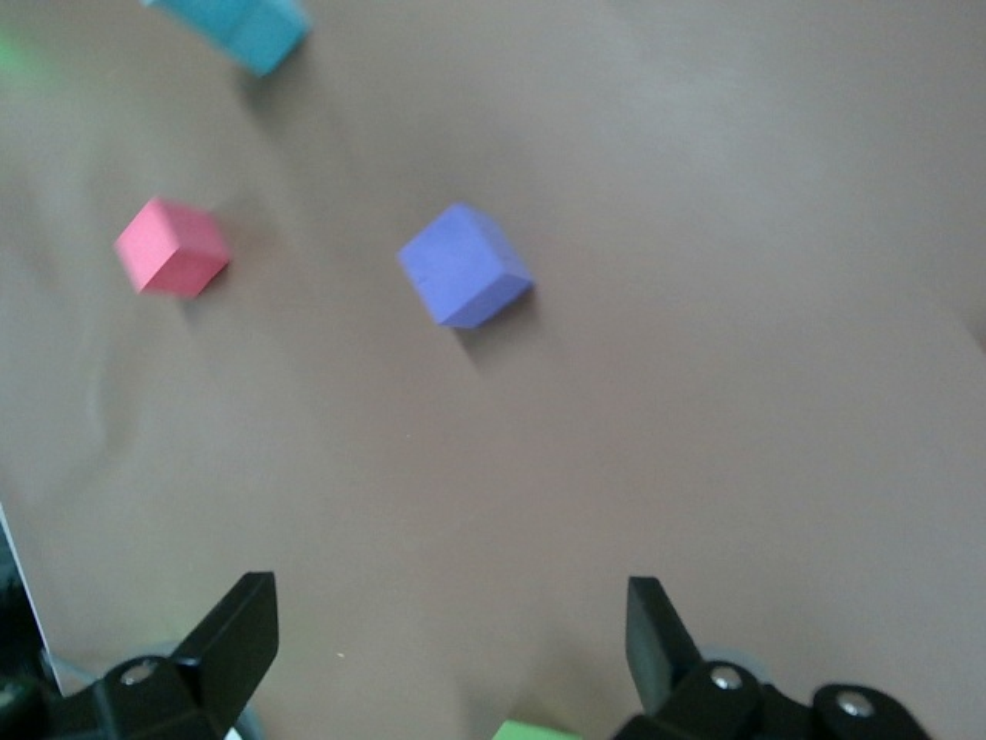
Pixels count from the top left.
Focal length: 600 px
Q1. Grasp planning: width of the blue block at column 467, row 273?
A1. 3.0in

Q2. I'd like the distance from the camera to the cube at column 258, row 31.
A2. 20.0in

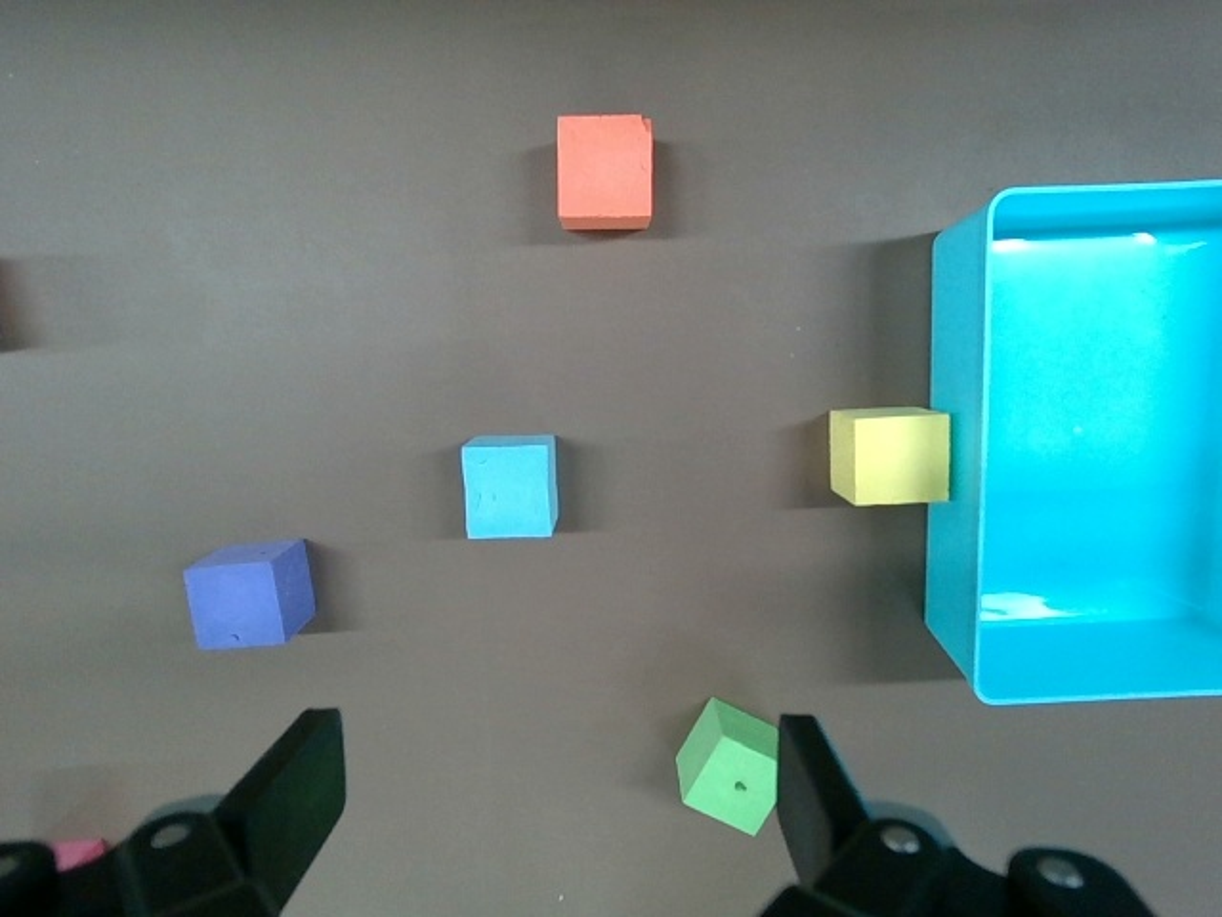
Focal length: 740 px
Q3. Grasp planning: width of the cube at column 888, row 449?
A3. 3.0in

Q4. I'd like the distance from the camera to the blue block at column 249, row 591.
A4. 19.8in

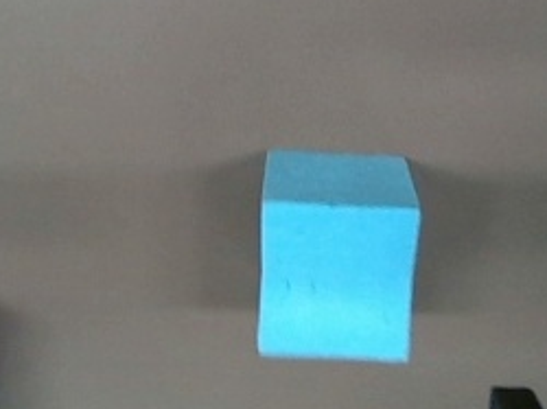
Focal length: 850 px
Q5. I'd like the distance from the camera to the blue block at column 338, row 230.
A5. 12.1in

